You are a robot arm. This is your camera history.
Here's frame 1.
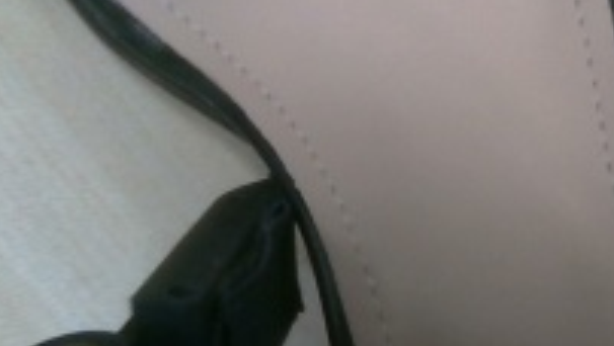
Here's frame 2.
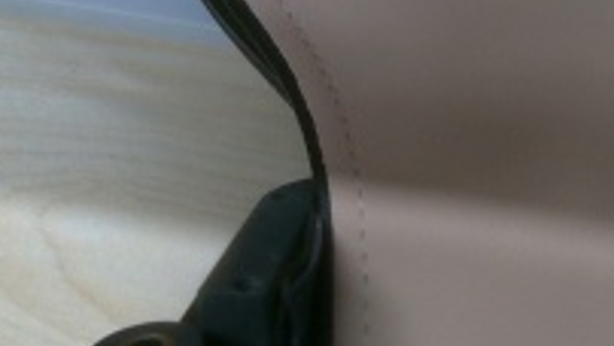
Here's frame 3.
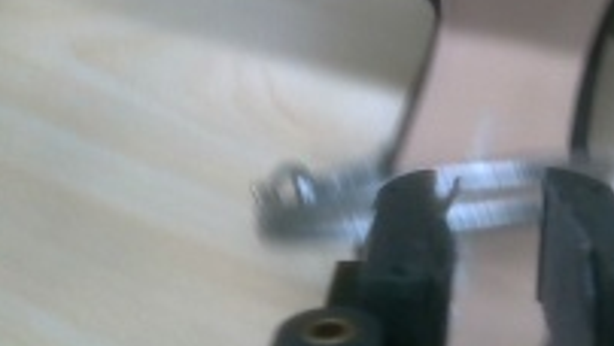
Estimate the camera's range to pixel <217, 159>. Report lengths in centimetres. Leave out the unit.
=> 25.0
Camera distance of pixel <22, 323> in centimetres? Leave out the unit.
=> 26.6
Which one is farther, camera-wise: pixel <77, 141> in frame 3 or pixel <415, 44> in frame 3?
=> pixel <77, 141> in frame 3
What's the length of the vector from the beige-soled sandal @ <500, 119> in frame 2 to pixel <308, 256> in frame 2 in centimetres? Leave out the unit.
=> 2.8
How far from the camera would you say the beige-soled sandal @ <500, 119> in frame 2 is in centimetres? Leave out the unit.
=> 7.6
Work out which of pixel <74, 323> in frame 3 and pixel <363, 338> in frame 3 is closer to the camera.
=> pixel <363, 338> in frame 3
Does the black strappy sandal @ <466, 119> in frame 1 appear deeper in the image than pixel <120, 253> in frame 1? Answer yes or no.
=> no
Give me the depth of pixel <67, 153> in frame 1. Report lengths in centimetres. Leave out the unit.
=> 12.2
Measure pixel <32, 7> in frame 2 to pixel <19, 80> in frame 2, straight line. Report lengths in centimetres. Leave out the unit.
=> 1.7
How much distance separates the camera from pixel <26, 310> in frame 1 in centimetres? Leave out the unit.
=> 12.6
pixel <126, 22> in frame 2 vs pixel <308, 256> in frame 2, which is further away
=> pixel <126, 22> in frame 2
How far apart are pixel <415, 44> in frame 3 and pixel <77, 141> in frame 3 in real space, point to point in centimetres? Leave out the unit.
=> 13.8
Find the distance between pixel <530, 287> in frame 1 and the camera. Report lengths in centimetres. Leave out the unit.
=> 7.7
